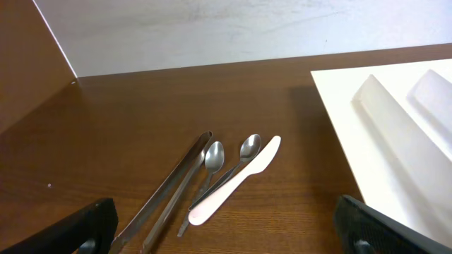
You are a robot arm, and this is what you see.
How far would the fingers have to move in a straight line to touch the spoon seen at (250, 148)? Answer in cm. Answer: 22.5 cm, roughly.
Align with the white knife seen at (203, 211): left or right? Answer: Left, I think.
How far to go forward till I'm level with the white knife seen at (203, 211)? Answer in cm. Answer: 12.1 cm along the approach axis.
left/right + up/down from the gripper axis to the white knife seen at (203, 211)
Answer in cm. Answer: Move 2.6 cm left and 12.8 cm down.
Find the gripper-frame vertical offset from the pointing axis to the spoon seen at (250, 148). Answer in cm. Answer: It's 9.3 cm down.
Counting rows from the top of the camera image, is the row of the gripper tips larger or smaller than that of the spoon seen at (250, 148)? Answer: The row number is larger for the gripper tips.
